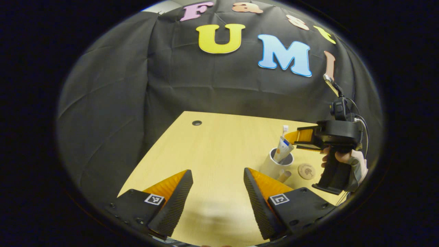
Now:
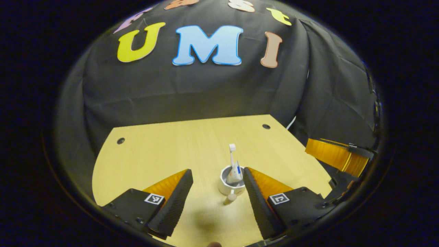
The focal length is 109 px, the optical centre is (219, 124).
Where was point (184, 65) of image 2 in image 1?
[268, 69]
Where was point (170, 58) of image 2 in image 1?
[255, 60]
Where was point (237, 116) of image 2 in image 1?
[302, 121]
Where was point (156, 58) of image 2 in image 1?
[244, 56]
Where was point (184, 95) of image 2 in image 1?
[266, 94]
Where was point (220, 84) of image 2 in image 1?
[295, 91]
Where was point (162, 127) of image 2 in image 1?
[241, 119]
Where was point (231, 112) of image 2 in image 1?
[299, 117]
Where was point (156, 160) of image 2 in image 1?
[244, 144]
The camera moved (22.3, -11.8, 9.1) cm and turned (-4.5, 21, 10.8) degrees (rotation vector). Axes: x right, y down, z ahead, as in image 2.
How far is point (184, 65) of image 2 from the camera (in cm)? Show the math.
Same point in image 1: (268, 69)
Lens distortion: too large to triangulate
Depth: about 51.3 cm
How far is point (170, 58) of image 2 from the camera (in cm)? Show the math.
Same point in image 1: (255, 60)
Lens distortion: too large to triangulate
Depth: about 46.7 cm
